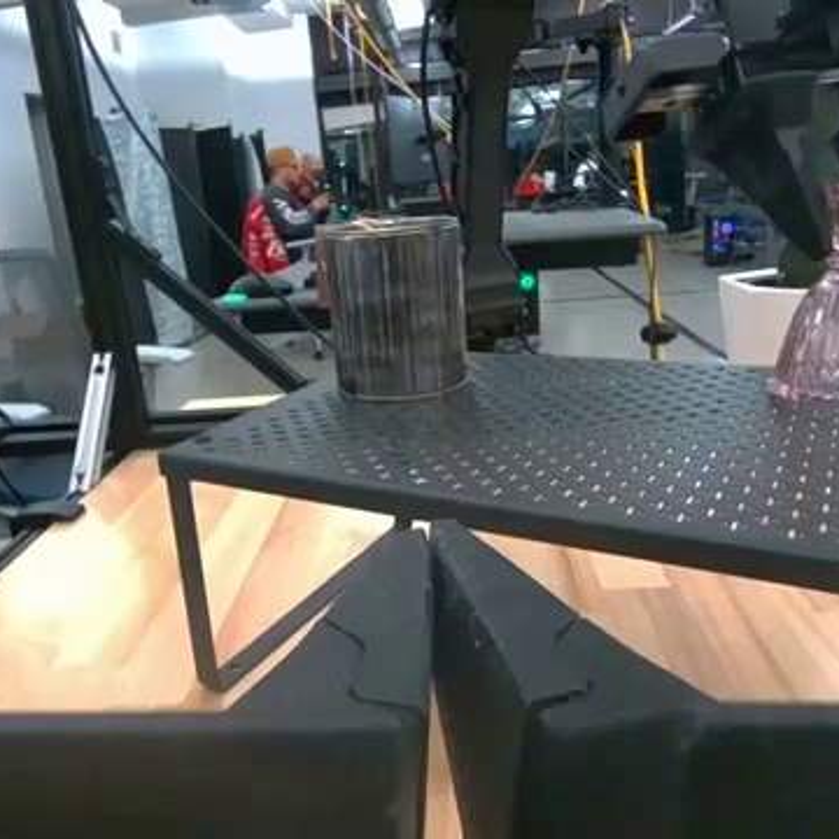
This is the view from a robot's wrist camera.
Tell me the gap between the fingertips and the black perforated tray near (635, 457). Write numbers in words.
Twenty-two centimetres.
